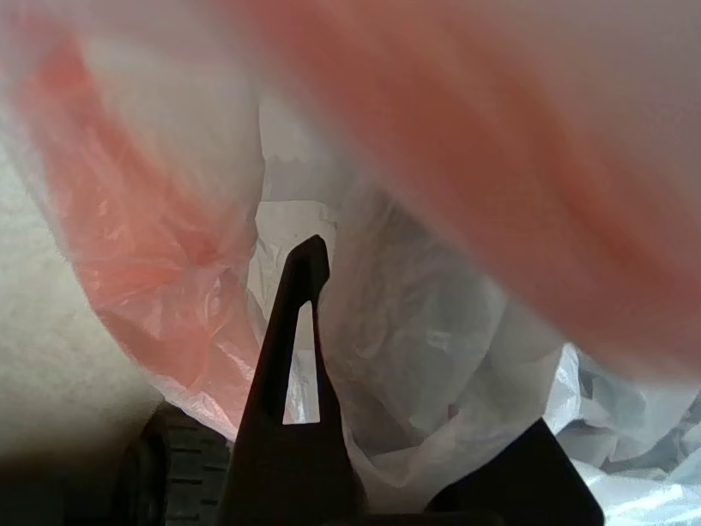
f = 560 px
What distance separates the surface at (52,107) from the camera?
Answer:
27.8 cm.
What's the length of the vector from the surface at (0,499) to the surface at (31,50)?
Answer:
36.0 cm.
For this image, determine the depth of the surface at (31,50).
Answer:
27.1 cm.
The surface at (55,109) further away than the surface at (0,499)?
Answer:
No.
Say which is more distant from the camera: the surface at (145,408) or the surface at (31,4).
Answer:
The surface at (145,408).
